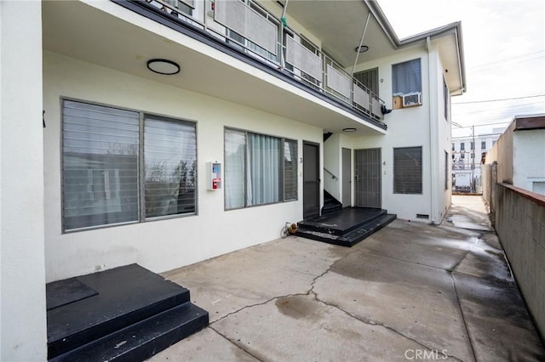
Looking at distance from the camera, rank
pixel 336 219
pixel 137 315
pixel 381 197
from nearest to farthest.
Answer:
pixel 137 315 → pixel 336 219 → pixel 381 197

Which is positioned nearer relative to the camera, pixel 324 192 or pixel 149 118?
pixel 149 118

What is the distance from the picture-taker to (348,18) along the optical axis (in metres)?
6.88

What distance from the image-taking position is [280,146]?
6.58 meters

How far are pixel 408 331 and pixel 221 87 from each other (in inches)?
170

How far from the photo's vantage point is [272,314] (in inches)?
115

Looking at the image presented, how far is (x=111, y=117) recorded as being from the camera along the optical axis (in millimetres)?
3594

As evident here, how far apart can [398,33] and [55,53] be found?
889 centimetres

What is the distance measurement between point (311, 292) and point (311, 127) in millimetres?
5231

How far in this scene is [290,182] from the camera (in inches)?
272

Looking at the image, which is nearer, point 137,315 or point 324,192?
point 137,315

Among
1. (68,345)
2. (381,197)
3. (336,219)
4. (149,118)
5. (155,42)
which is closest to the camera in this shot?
(68,345)

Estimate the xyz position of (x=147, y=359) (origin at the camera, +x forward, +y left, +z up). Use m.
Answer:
(2.19, 1.09, -1.56)

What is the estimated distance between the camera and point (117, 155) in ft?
12.0

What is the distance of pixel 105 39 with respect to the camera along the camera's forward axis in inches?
111

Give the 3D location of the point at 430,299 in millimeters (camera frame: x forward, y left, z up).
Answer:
(3326, -2095, -1576)

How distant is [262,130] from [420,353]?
4.88m

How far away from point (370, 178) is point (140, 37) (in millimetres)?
8687

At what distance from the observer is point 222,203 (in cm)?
505

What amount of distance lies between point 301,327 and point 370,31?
8.22m

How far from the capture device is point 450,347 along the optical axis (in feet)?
7.77

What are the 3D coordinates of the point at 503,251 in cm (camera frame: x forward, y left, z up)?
(538, -496, -153)

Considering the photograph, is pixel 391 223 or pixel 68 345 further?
pixel 391 223
